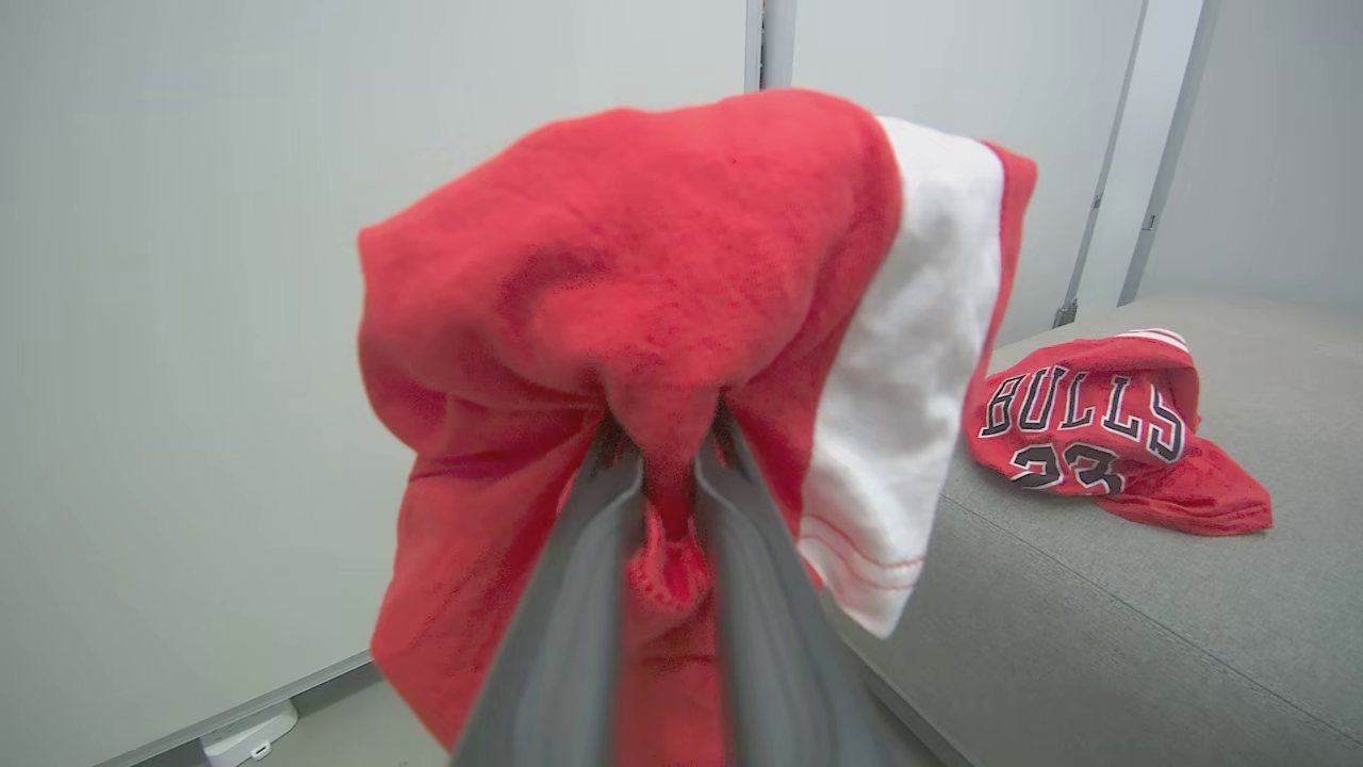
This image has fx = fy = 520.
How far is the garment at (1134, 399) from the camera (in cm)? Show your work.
Actual size ≈ 15.1 cm
Opposite edges: (1109, 511), (1150, 329)
Size in pixels = sqrt((1150 - 1109)^2 + (511 - 329)^2) = 187 px
Depth = focal length * actual size / size in pixels = 520 * 15.1 / 187 = 42.0 cm
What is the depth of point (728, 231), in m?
0.082
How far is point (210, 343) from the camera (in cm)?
44.8
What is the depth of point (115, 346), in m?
0.411
